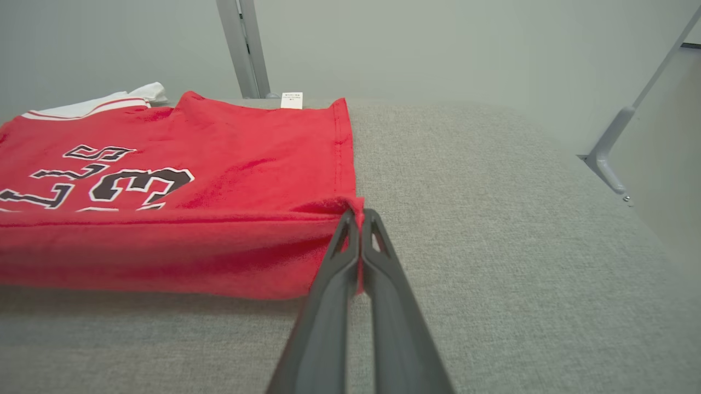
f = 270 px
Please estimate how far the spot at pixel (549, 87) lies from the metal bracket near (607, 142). Straight line: 0.269 m.
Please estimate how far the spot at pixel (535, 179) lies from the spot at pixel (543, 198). Straight line: 0.028 m.
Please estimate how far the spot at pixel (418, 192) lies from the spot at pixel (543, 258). Straight line: 0.103 m.
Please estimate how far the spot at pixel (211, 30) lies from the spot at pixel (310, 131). Straight line: 0.482 m.
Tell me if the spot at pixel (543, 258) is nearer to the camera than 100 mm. No.
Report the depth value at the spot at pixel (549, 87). I'd say 0.666 m.
